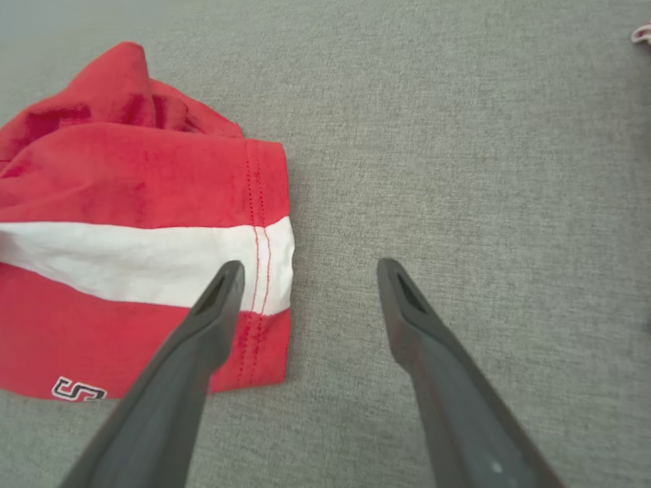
the spot at [299, 449] distance from viewpoint: 13.1 centimeters
depth at the spot at [516, 191]: 15.1 centimeters
the spot at [413, 56] vs the spot at [541, 288] closest: the spot at [541, 288]
